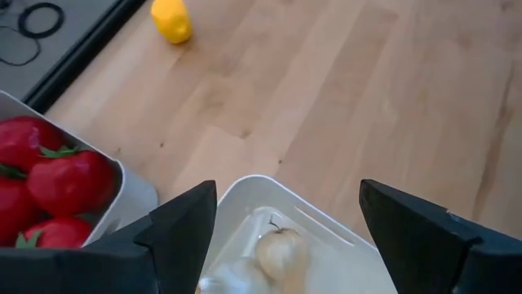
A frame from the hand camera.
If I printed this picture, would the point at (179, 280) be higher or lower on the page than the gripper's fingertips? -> lower
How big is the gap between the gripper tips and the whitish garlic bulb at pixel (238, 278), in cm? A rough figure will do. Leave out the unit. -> 17
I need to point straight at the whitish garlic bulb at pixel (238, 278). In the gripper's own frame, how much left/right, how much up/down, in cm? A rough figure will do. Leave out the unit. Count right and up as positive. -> [-3, -14]
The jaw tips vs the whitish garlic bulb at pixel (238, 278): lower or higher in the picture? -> higher
